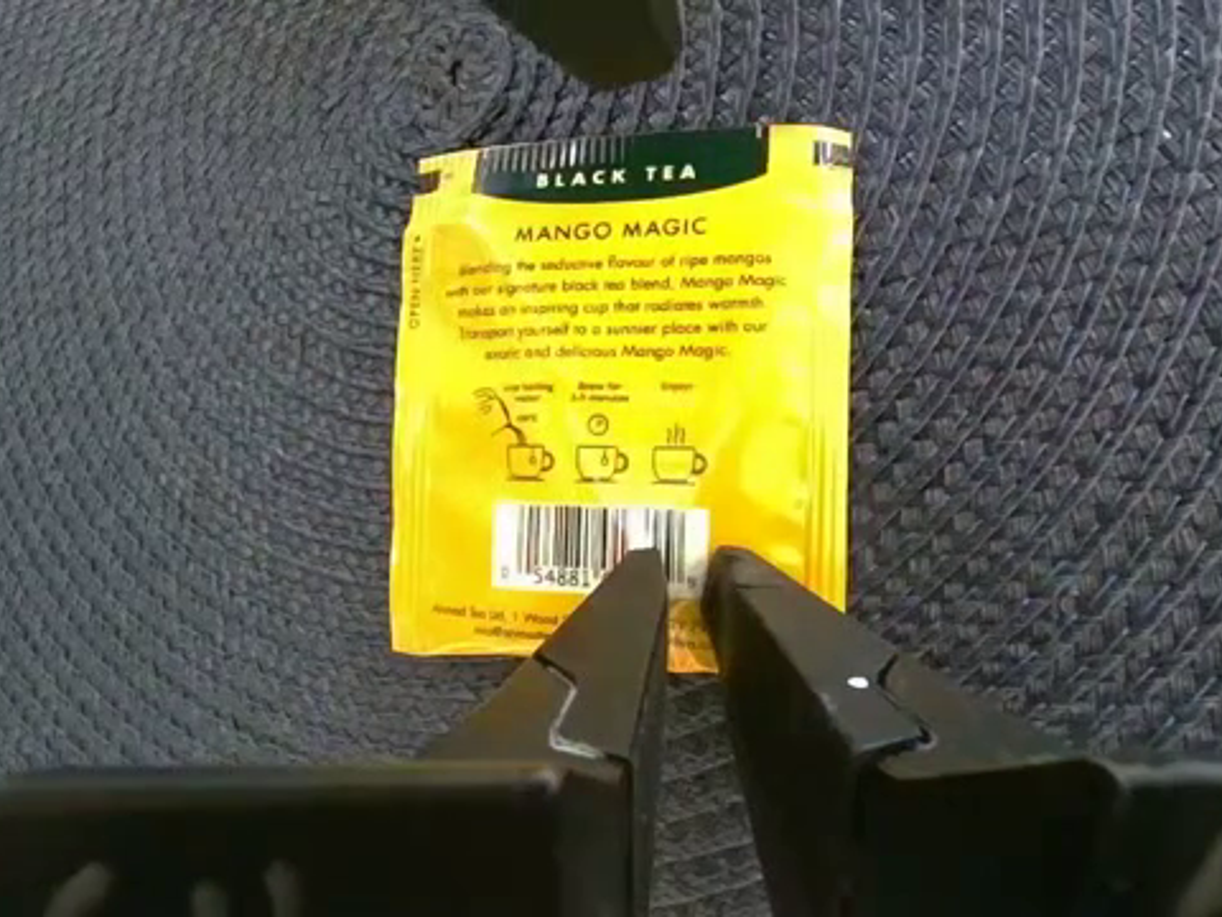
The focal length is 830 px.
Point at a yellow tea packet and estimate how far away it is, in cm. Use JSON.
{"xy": [627, 390], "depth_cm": 10.3}
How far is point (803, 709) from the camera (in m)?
0.073
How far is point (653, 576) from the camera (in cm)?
9.5
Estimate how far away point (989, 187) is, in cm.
9.8
